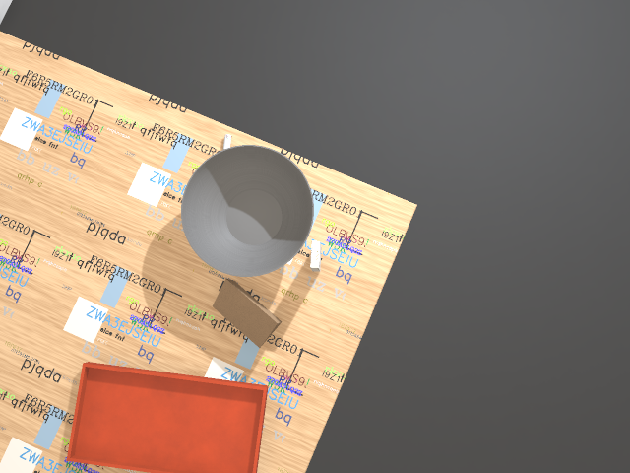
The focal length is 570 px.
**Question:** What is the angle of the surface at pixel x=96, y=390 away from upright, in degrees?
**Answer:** 90 degrees.

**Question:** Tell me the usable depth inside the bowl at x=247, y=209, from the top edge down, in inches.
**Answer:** 3.8 inches.

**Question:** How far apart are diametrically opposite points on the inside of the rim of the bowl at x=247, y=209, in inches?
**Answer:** 9.8 inches.

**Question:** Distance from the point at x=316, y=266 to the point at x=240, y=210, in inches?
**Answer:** 9.2 inches.

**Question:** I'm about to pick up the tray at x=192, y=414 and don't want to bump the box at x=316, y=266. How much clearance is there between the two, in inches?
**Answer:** 9.7 inches.

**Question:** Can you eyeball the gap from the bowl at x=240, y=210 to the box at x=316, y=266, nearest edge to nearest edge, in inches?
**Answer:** 0.4 inches.

